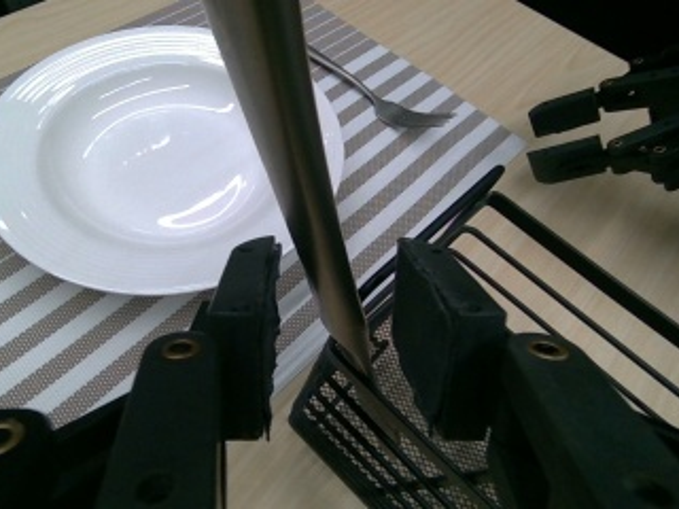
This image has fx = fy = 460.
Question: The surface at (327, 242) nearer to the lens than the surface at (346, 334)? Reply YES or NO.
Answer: YES

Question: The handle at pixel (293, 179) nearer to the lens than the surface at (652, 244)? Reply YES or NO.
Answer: YES

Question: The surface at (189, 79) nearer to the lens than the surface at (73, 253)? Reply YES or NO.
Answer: NO

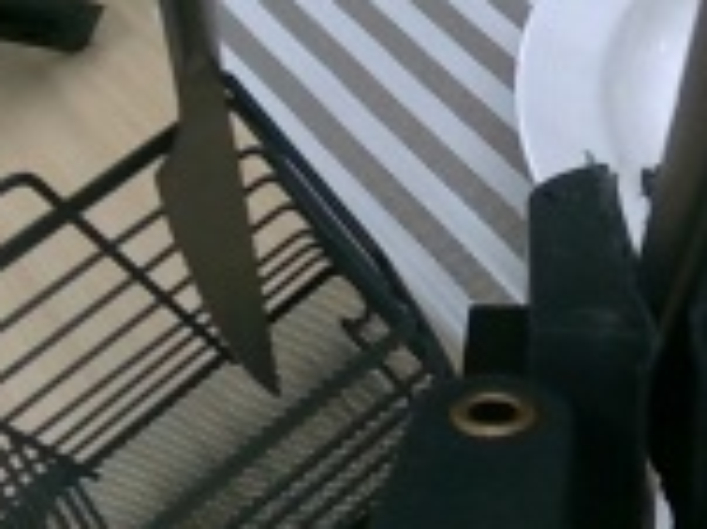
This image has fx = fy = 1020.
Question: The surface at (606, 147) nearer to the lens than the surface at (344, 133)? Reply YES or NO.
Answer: YES

